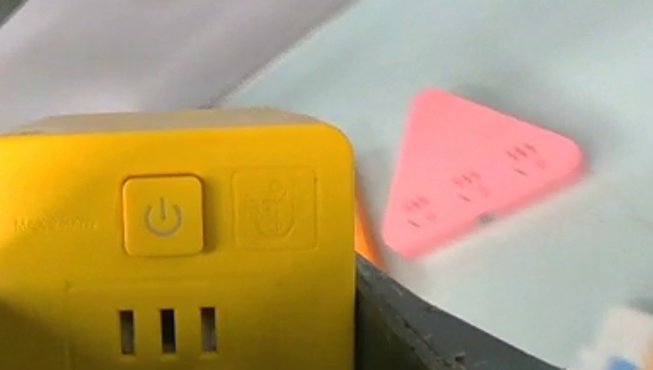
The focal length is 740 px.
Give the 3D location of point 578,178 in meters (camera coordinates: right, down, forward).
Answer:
(0.177, -0.005, 0.576)

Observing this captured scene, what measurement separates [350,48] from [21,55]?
363 mm

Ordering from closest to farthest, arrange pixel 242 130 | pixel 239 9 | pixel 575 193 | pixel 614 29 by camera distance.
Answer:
1. pixel 242 130
2. pixel 575 193
3. pixel 614 29
4. pixel 239 9

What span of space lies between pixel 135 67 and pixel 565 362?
560 mm

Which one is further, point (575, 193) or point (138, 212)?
point (575, 193)

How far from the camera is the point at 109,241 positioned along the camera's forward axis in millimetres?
107

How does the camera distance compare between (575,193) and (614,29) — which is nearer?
(575,193)

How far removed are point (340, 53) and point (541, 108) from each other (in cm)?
22.4

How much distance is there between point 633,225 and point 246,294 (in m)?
0.476

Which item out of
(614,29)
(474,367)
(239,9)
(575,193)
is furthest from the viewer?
(239,9)

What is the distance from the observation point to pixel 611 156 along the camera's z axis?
0.572 metres

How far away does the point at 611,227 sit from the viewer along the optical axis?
1.792ft

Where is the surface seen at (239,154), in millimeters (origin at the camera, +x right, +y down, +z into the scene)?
(-13, -5, 110)

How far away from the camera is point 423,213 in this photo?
0.582 meters

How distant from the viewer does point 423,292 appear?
1.924 ft

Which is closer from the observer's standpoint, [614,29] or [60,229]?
[60,229]

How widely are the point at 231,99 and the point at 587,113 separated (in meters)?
0.378

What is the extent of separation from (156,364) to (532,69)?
57.9 cm

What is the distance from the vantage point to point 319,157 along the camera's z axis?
0.369 ft

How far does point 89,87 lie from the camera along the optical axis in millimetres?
839

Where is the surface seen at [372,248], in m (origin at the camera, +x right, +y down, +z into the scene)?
(0.034, 0.051, 0.614)

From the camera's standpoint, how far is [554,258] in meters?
0.553

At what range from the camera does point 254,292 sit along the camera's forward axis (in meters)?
0.112
